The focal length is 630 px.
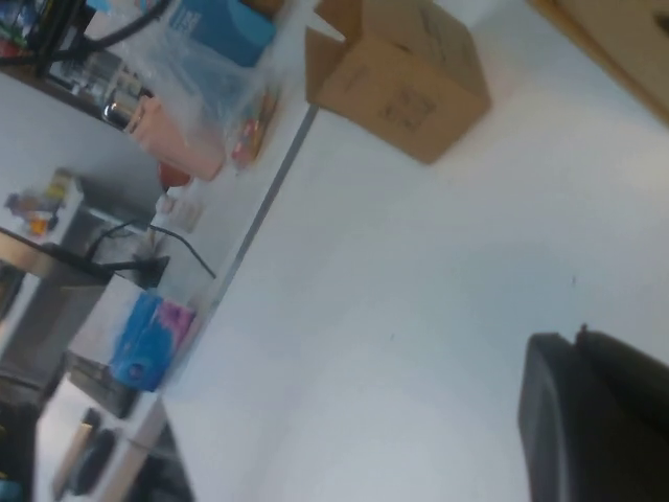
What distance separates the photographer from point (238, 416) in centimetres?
68.5

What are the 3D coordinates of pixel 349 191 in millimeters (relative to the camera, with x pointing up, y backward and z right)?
(74, -700, 26)

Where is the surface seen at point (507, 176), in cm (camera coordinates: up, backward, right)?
(6.4, -49.6, 14.2)

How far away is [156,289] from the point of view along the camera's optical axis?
1.191 m

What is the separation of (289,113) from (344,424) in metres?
0.589

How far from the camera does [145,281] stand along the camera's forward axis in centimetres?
124.2

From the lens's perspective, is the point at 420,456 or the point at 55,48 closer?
the point at 420,456

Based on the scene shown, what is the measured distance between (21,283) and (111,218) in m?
0.561

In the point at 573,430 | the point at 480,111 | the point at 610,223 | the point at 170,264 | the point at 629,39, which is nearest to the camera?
the point at 573,430

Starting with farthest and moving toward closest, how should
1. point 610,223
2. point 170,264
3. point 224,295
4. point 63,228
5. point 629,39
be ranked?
1. point 63,228
2. point 170,264
3. point 224,295
4. point 610,223
5. point 629,39

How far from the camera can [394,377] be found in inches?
19.67

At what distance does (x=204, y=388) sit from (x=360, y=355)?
312mm

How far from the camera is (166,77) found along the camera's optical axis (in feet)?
3.338

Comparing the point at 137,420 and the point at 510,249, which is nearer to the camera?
the point at 510,249

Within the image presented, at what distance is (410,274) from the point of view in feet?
1.779

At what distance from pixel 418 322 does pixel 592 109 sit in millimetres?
202

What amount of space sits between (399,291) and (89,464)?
0.666 meters

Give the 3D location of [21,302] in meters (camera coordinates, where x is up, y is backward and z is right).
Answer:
(-0.205, -2.936, -1.404)

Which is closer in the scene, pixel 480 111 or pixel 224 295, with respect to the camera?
pixel 480 111

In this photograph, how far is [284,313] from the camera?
702mm

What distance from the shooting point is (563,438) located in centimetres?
8.4

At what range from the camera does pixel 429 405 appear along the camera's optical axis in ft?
1.495

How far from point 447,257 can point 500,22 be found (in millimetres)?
247
